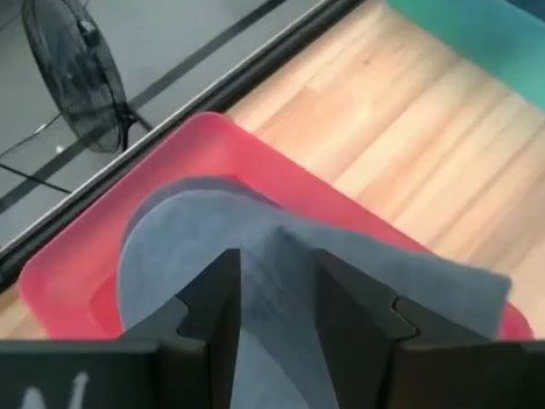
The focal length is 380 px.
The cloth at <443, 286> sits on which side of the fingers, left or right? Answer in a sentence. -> To center on the cloth at <443, 286>, the arm must translate right.
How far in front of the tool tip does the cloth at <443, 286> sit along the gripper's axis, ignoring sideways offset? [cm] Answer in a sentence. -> To be level with the cloth at <443, 286>, the gripper must still advance 5.4 centimeters.
